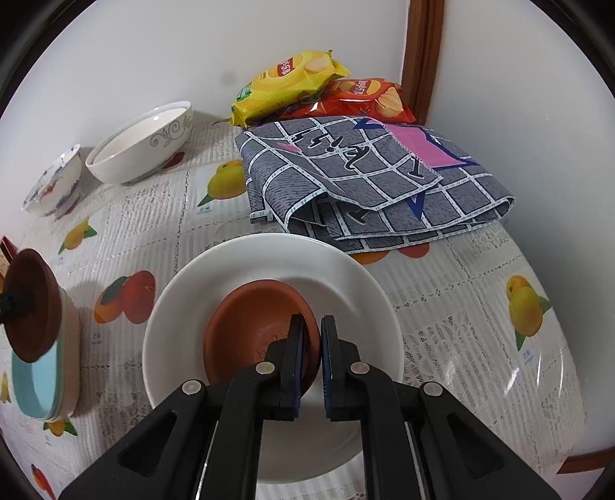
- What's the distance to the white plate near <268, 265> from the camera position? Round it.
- 13 cm
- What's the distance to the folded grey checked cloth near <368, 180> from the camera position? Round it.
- 20 cm
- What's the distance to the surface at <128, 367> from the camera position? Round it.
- 13 cm
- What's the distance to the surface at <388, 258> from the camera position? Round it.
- 19 cm
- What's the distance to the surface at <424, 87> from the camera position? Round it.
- 37 cm
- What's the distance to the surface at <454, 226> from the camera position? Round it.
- 19 cm
